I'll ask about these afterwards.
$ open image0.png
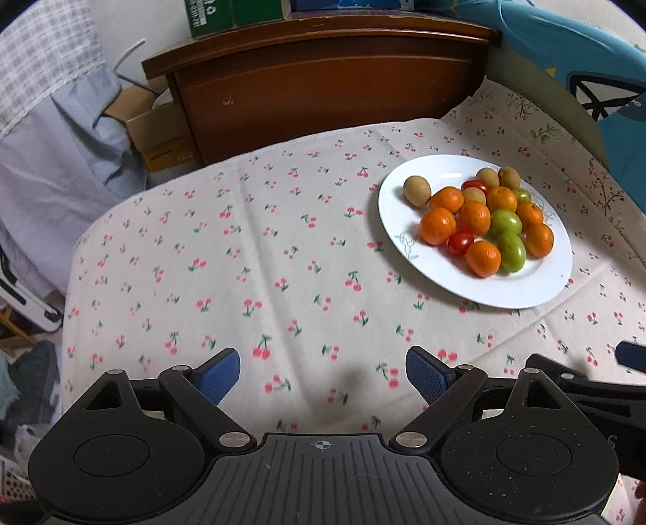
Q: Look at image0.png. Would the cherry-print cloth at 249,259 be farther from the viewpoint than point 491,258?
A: yep
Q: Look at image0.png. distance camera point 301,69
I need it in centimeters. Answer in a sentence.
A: Point 301,69 lies at roughly 32.1 cm from the camera.
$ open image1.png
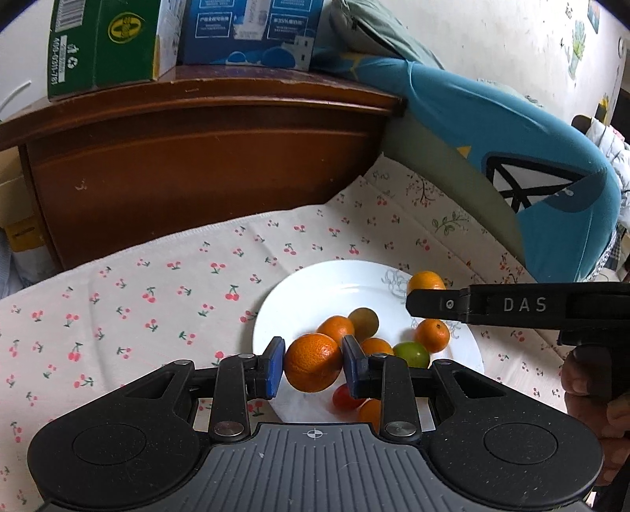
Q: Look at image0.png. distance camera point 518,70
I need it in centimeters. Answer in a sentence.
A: The estimated depth of point 518,70 from the camera is 27.8 cm.
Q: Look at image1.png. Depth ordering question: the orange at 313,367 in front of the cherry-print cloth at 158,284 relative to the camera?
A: yep
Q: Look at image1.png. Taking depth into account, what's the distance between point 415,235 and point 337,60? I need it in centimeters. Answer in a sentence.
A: Taking depth into account, point 415,235 and point 337,60 are 36.6 cm apart.
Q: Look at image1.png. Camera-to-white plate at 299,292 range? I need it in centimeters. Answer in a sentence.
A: The estimated depth of the white plate at 299,292 from the camera is 26.2 cm.
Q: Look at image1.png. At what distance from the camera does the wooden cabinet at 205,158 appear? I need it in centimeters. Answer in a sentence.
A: Relative to the camera, the wooden cabinet at 205,158 sits at a depth of 28.9 cm.
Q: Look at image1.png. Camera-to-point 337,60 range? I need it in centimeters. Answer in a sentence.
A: Measured from the camera, point 337,60 is 43.8 cm away.
